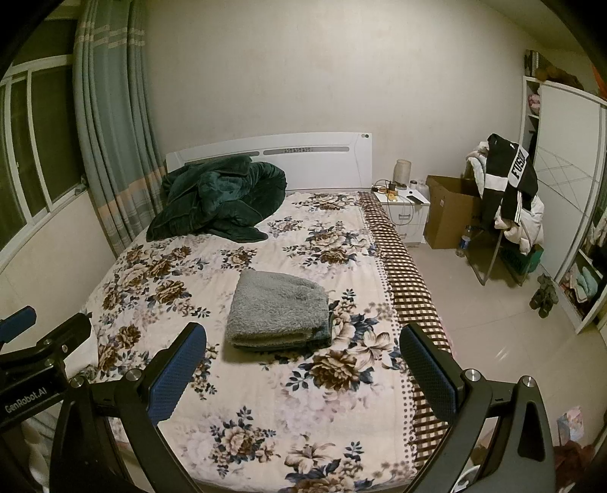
Find the distance between the nightstand seen at [406, 212] and the camera.
[A] 830 cm [B] 188 cm [C] 395 cm
B

Work out how far pixel [268, 228] is from the cardboard box seen at [448, 212].
[A] 60 cm [B] 98 cm [C] 160 cm
C

Relative to the camera, is pixel [154, 272] nearer than pixel [382, 166]?
[A] No [B] Yes
B

Pixel [282, 162] or pixel [290, 234]: which one is farther away from the camera?
[A] pixel [282, 162] [B] pixel [290, 234]
A

